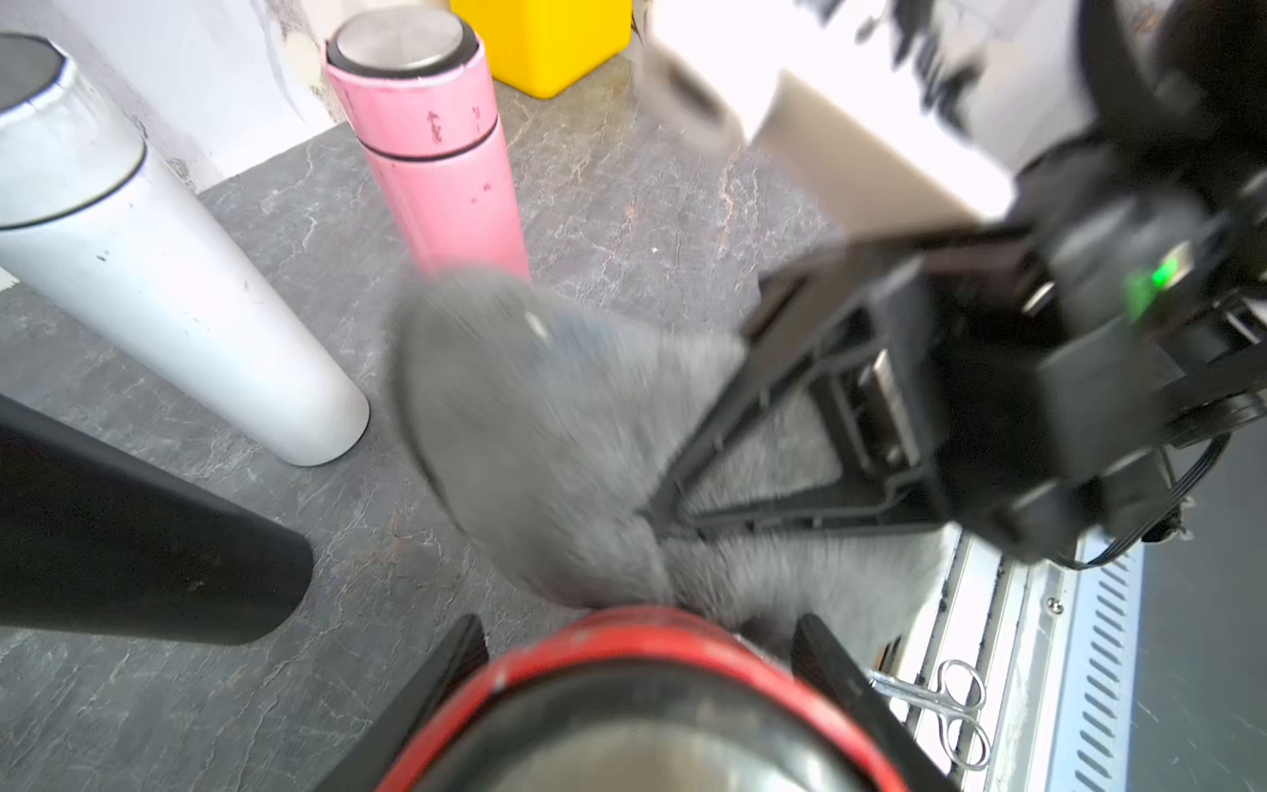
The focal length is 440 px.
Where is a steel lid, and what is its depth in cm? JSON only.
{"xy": [406, 39], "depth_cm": 17.8}
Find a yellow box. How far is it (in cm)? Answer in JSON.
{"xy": [548, 39], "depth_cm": 52.1}
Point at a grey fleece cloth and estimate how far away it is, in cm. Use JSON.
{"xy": [552, 402], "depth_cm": 11.1}
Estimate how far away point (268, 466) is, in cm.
30.8
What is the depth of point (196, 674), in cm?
24.7
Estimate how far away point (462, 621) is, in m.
0.093
